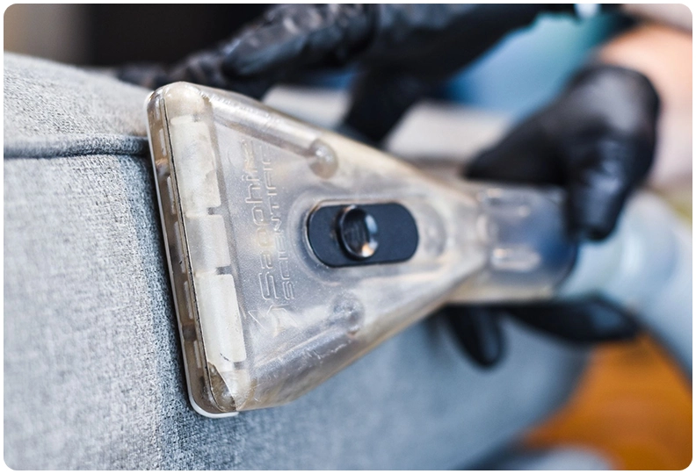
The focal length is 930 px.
<question>What's the depth of the upholstery cleaning wand at (362,249) in this frame, in millimetres?</question>
<answer>The camera is 341 millimetres from the upholstery cleaning wand at (362,249).</answer>
